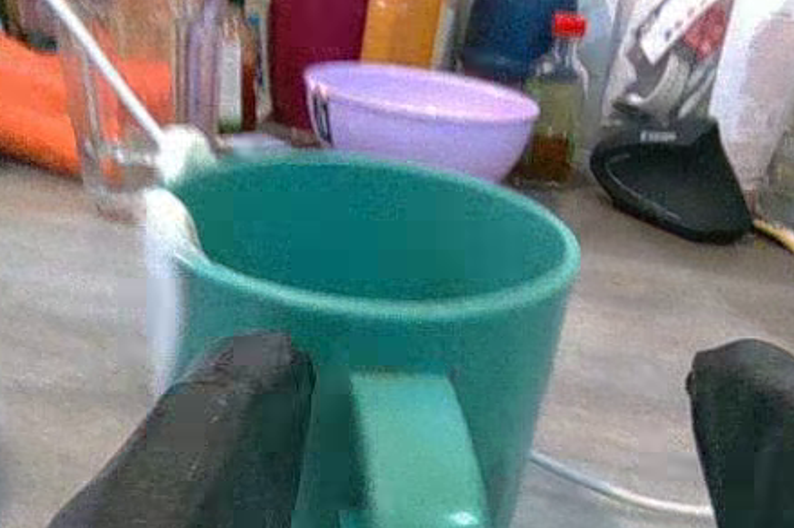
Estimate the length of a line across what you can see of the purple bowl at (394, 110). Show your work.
Actual size ≈ 12.9 cm
Opposite edges: (307, 93), (527, 138)
Size in pixels = √((527 − 307)² + (138 − 93)²) = 225 px
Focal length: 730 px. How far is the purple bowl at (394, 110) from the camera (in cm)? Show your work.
Depth = focal length × actual size ÷ size in pixels = 730 × 12.9 ÷ 225 = 41.9 cm
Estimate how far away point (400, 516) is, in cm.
9.4
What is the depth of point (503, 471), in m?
0.139
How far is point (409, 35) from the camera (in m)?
0.519
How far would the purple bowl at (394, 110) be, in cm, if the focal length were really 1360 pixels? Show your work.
Depth = focal length × actual size ÷ size in pixels = 1360 × 12.9 ÷ 225 = 78.0 cm
